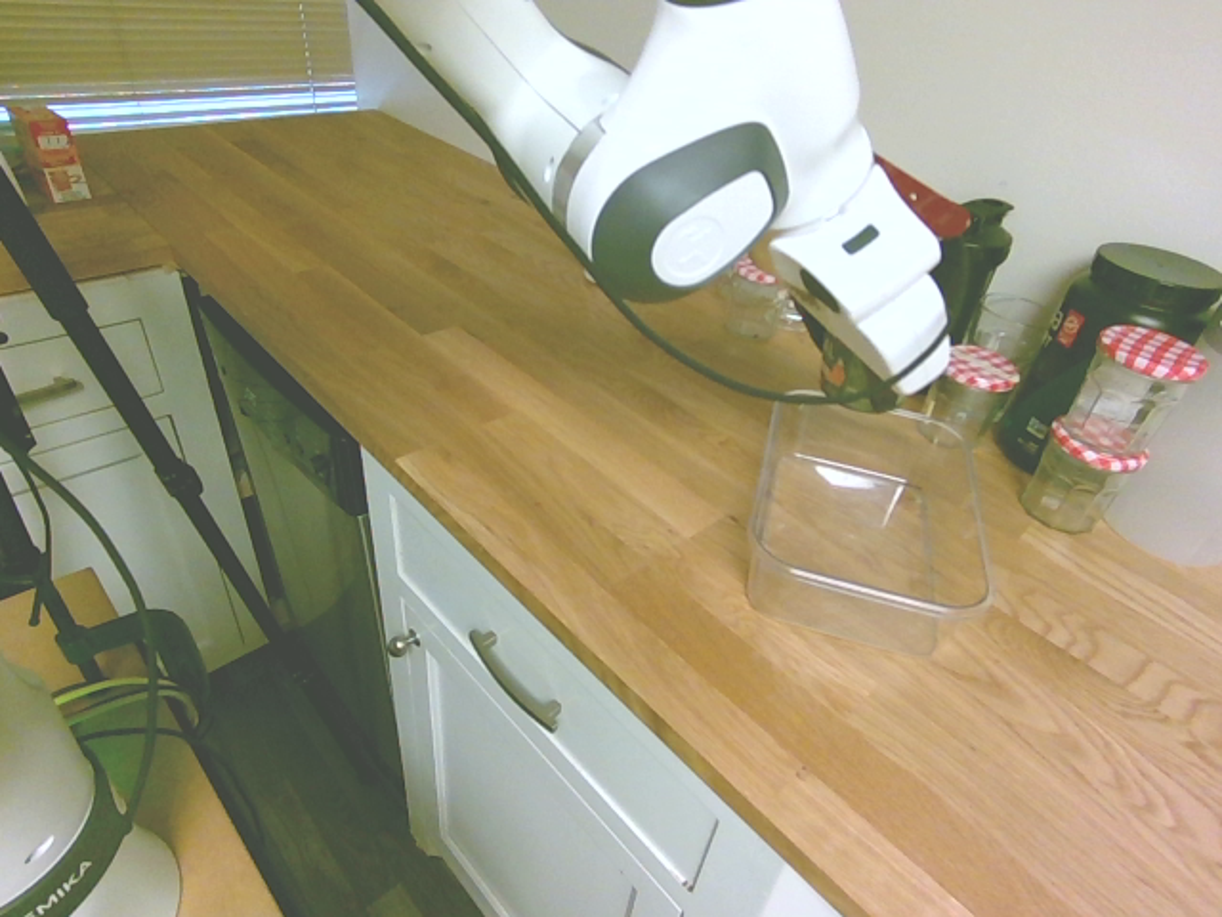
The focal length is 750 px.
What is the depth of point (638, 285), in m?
0.385
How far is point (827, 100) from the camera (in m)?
0.365
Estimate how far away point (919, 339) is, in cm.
43.5
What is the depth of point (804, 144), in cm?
37.6
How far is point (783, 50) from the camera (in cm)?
34.1
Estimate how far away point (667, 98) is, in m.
0.350
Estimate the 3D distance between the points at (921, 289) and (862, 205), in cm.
5.8
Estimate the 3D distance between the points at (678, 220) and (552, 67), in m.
0.134
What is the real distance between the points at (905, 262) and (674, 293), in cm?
13.1
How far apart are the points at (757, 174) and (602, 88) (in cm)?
10.7
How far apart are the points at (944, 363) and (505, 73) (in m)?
0.304
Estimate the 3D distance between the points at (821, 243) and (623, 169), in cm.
13.5
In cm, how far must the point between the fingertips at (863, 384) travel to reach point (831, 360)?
3.4
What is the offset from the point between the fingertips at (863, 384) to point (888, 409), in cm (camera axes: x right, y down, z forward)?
0.7, 2.2, -3.5
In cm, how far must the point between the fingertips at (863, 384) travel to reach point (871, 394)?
5.4
